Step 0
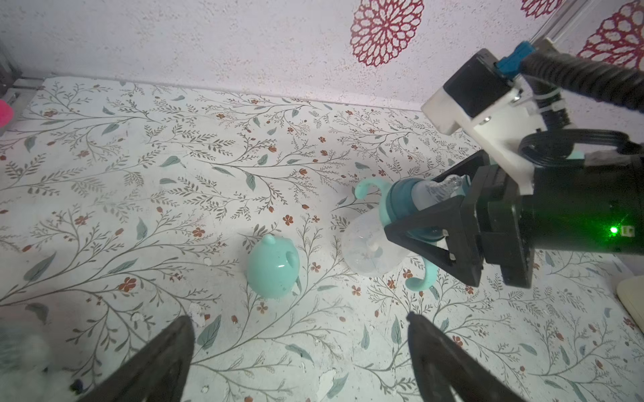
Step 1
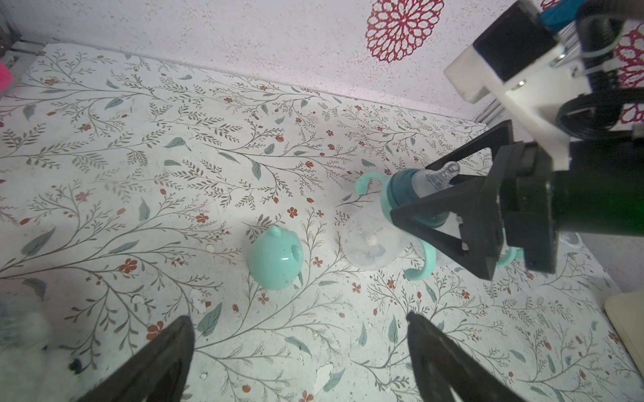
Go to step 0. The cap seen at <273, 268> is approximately 61 millimetres in width.
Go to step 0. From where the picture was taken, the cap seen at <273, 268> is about 246 millimetres away.
